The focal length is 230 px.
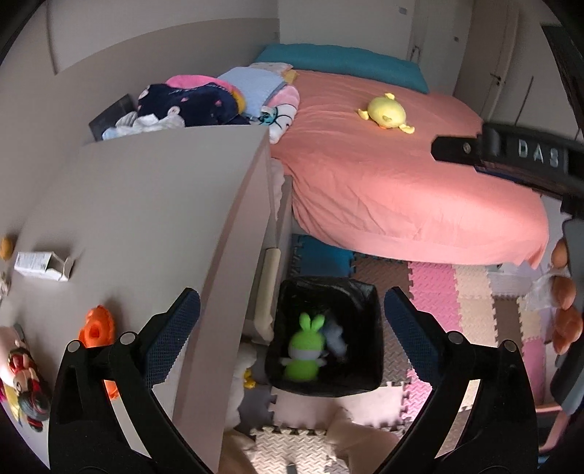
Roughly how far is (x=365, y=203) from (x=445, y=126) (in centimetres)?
76.5

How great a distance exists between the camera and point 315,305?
2.275 ft

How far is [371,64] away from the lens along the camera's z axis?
109.2 centimetres

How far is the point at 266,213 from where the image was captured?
1.163ft

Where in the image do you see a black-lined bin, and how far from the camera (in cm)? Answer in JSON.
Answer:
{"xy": [368, 291], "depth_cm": 63.6}

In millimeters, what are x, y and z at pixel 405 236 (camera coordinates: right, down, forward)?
(386, -12, 707)

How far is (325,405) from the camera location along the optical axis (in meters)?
0.617

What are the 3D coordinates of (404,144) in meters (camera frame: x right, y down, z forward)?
(0.403, -0.344, 0.695)

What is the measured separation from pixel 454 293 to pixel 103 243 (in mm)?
1174

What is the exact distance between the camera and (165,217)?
18.9 cm

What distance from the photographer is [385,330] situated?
29.48 inches

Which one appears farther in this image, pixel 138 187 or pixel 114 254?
pixel 138 187

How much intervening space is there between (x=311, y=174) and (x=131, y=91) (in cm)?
58.5

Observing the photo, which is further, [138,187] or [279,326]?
[279,326]

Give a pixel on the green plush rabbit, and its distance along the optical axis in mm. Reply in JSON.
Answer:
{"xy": [303, 355], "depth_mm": 562}

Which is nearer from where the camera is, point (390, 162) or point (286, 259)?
point (390, 162)

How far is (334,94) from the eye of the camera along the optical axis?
0.926 m

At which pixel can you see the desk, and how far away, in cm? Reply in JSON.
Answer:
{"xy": [146, 218], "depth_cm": 18.7}

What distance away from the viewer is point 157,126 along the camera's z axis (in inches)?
14.76

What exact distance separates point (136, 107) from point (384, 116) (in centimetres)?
85.1
